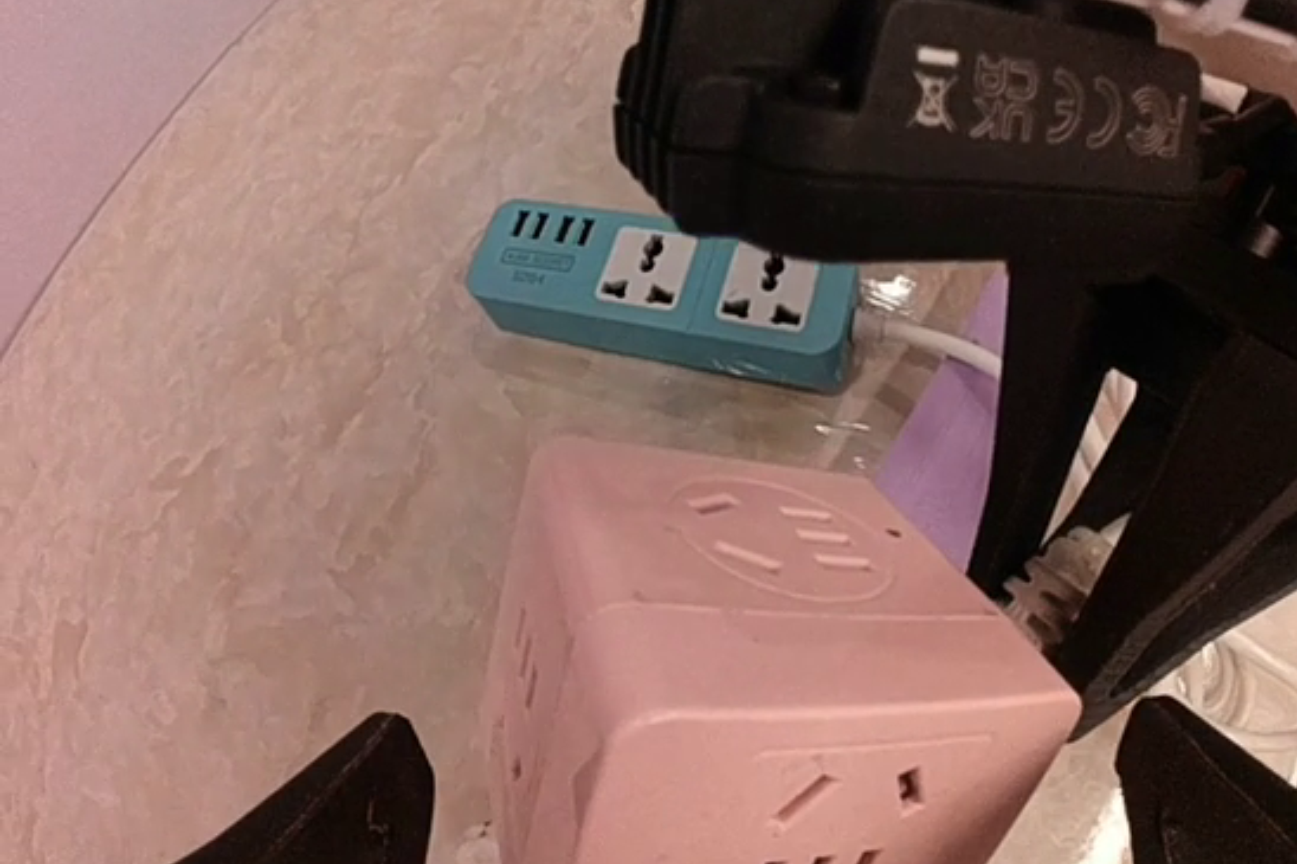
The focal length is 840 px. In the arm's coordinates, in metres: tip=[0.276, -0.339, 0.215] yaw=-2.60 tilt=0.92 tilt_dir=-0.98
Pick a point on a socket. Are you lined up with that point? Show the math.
Socket: at (786, 682)
Where the gripper would land if lowered straight down: (770, 761)
Offset right in the picture ≈ 0.003 m
Offset up in the picture ≈ 0.009 m
Picture right, in the arm's axes = (cos(yaw), sin(yaw)) = (cos(-2.60), sin(-2.60)) = (-0.857, -0.516)
Picture up, in the arm's axes = (-sin(yaw), cos(yaw)) = (0.516, -0.857)
Move = offset right × picture right + offset up × picture up = 0.003 × (-0.857, -0.516) + 0.009 × (0.516, -0.857) = (0.002, -0.009) m
Goal = tip + move = (0.276, -0.339) + (0.002, -0.009) = (0.278, -0.348) m
Length of the move = √(0.002² + (-0.009)²) = 0.009 m
Lined up (within 0.02 m)? 0.009 < 0.02, so yes
